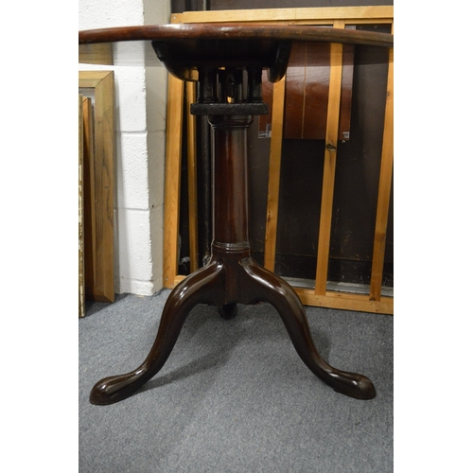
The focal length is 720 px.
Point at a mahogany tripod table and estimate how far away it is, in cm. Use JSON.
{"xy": [229, 124], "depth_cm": 165.2}
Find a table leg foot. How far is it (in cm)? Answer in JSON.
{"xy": [166, 334], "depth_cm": 166.9}
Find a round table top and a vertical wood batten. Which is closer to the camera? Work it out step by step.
Round table top: at (209, 43), depth ≈ 138.0 cm
Vertical wood batten: at (328, 164), depth ≈ 204.6 cm
Comparison: 138.0 < 204.6
Closer to the camera: round table top
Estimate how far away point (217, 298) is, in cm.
172.9
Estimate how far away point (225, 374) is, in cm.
173.8
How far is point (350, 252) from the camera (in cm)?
222.3
